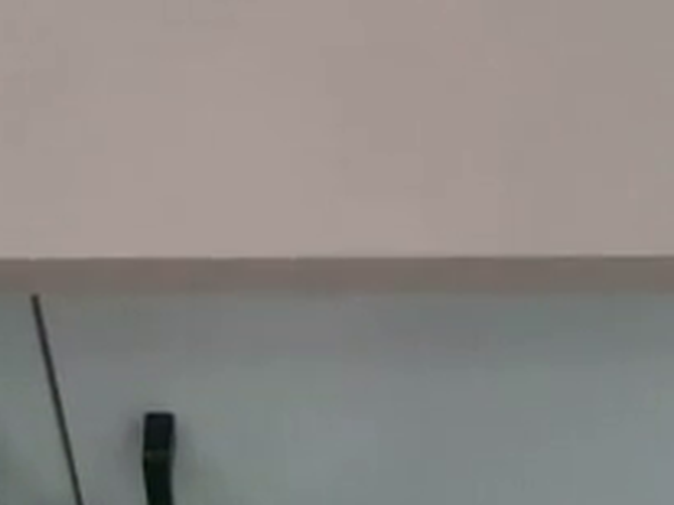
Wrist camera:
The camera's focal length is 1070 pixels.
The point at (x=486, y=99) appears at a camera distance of 0.427 m.
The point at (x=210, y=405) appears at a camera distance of 0.415 m.
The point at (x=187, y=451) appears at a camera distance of 0.436 m.
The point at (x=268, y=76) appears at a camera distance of 0.432 m.
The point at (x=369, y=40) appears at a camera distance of 0.451 m.
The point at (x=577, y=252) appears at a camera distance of 0.370 m.
